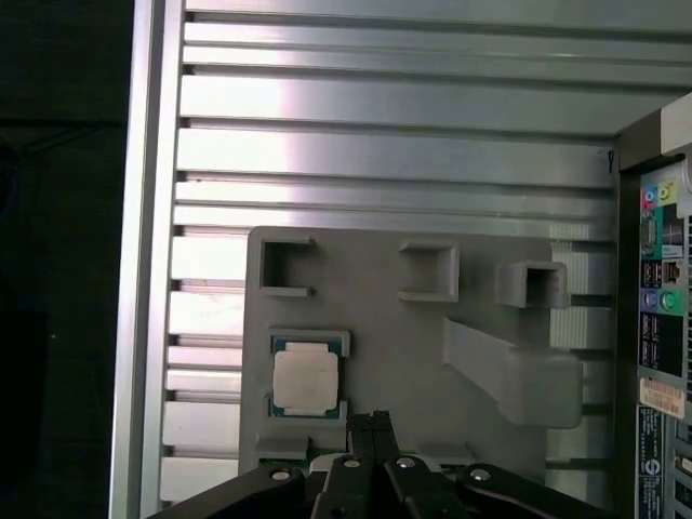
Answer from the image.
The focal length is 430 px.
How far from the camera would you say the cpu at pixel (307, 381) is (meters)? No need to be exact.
Close to 0.29 meters.

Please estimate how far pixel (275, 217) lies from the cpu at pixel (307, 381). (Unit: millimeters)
I'd say 118 millimeters.

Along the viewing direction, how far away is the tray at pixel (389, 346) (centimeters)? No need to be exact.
I'd say 30 centimeters.

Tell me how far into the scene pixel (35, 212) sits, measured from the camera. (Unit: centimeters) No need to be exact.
The camera is 115 centimeters from pixel (35, 212).

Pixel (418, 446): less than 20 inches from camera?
Yep

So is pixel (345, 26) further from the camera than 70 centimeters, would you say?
Nope

